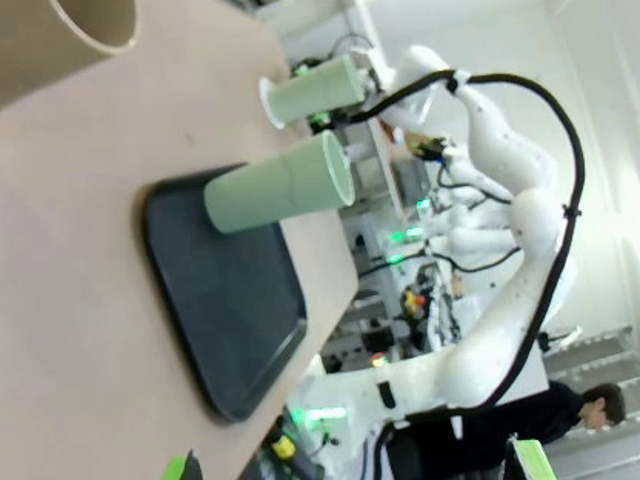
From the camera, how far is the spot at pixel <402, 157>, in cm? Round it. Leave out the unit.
249
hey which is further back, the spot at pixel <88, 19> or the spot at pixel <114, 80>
spot at pixel <114, 80>
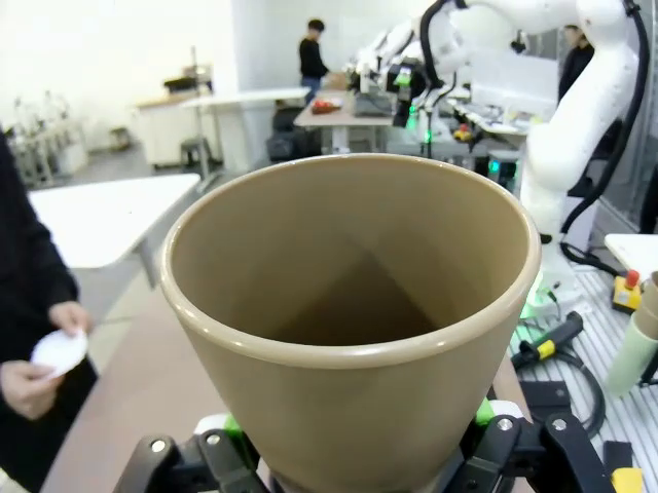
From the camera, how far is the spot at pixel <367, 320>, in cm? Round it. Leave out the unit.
14
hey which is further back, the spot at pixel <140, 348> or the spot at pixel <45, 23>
spot at pixel <45, 23>
